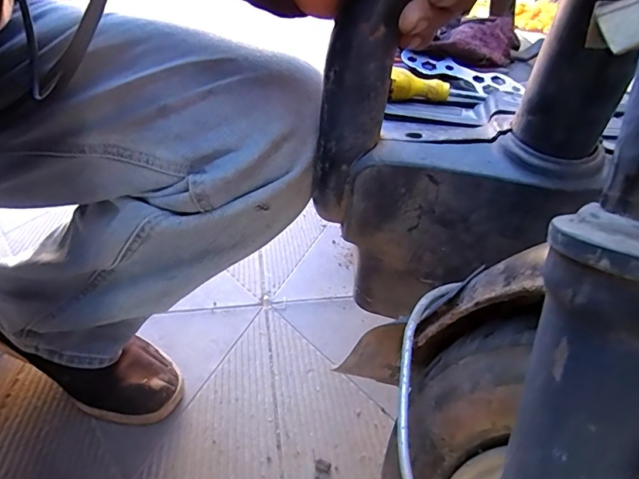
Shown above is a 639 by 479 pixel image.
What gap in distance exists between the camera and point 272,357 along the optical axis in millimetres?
579

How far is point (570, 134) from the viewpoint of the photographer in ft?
0.84

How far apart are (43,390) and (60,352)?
0.09m

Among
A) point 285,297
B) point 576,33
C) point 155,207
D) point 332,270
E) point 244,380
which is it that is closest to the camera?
point 576,33

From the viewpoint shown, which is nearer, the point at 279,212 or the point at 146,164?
the point at 146,164

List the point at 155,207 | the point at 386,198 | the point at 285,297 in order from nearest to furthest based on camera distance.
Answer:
the point at 386,198
the point at 155,207
the point at 285,297

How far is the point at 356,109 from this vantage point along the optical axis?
0.856 feet

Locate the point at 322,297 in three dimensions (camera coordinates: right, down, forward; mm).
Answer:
(5, 89, 683)

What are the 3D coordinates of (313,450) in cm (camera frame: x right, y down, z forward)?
(-0.7, 22.0, 47.1)

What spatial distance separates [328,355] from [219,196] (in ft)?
1.10

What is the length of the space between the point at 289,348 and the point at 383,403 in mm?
144

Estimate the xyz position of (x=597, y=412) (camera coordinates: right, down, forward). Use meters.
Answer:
(0.062, 0.039, 0.099)

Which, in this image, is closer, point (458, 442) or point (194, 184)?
point (458, 442)

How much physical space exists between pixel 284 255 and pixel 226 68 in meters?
0.50

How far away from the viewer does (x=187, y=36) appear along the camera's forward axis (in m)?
0.33

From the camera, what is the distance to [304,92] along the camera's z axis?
313mm

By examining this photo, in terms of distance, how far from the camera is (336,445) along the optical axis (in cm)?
47.5

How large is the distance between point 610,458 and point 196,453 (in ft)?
1.48

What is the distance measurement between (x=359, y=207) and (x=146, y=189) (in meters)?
0.16

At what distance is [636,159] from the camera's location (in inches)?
3.72

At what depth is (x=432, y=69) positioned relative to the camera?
450 millimetres

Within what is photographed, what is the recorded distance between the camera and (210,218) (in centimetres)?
33.8

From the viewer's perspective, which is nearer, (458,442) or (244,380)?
(458,442)
